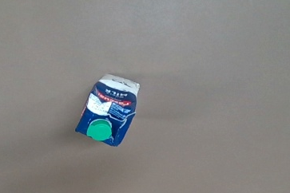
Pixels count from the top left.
Let's figure out how wide the green cap @ (x=98, y=130) is. Round it.
It measures about 0.03 m.
What is the depth value of the green cap @ (x=98, y=130)? Round it.
The green cap @ (x=98, y=130) sits about 0.45 m away.
